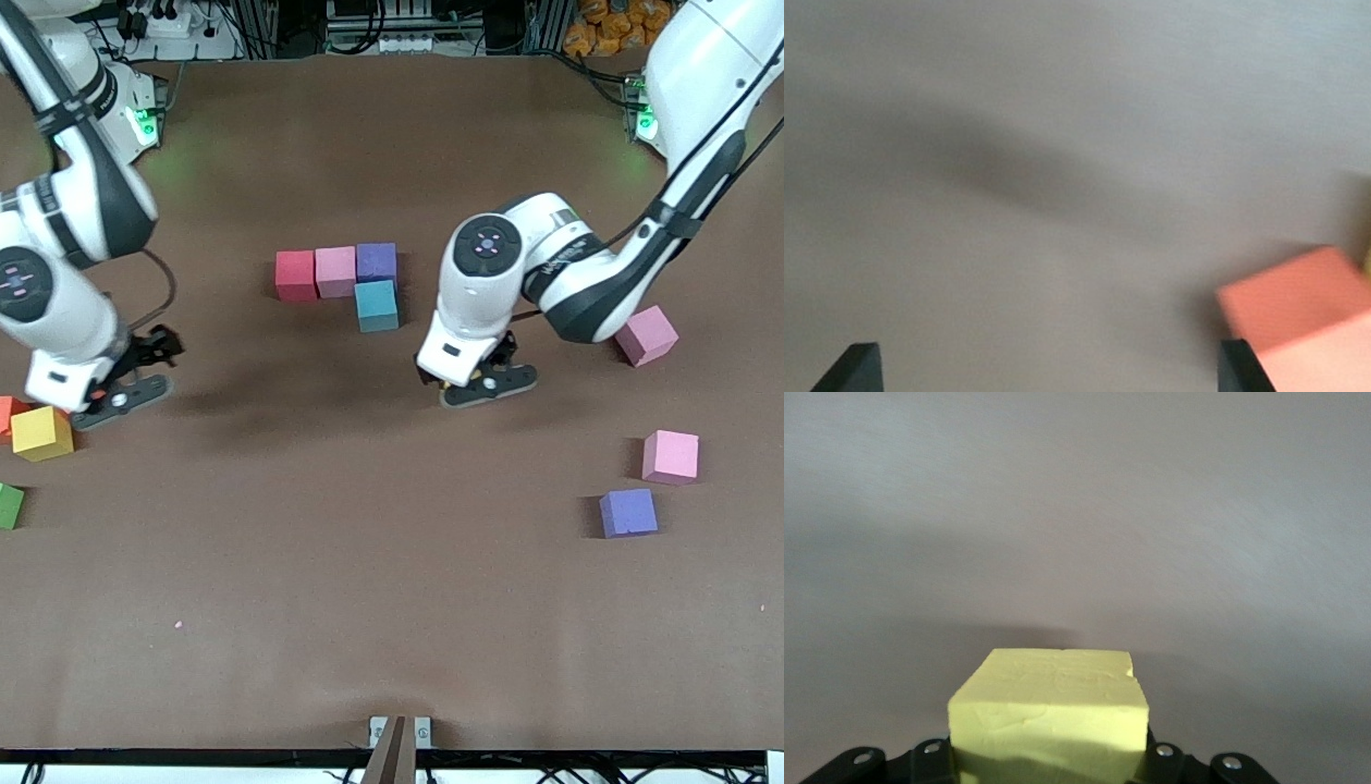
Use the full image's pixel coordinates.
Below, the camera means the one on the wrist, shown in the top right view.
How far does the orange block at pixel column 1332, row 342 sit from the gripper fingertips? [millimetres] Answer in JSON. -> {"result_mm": 133}
